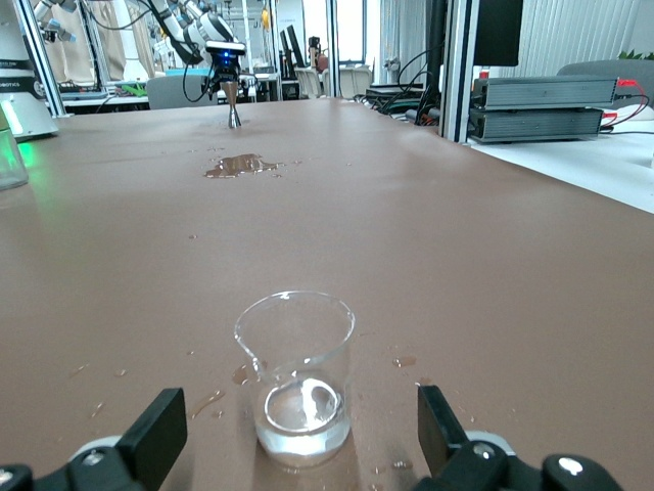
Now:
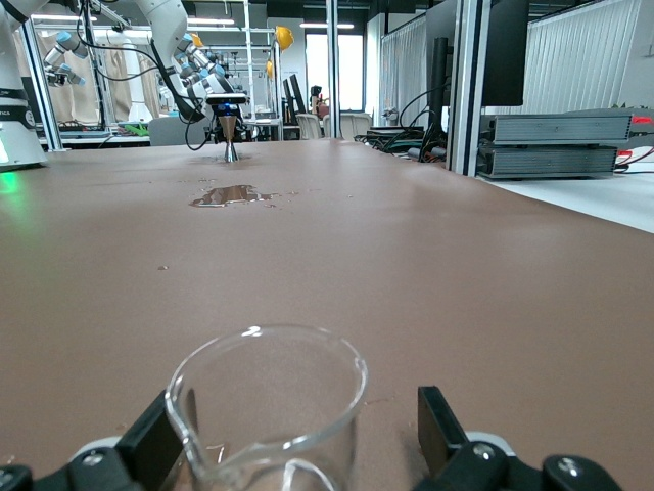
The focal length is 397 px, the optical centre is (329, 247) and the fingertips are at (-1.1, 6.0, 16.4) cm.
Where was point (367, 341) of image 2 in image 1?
[368, 304]
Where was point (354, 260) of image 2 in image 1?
[353, 228]
